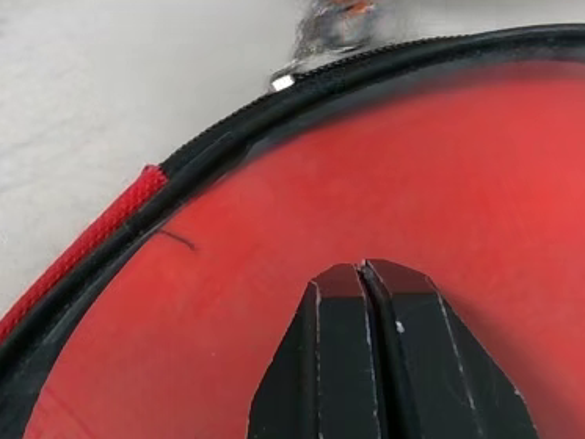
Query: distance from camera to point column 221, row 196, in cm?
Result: 11.3 centimeters
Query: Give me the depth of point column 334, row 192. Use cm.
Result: 11.4 centimeters
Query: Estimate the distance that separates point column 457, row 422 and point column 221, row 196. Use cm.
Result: 6.3 centimeters
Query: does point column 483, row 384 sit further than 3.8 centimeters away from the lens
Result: yes
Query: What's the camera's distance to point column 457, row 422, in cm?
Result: 6.3 centimeters
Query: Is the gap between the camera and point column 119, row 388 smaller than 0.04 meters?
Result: no
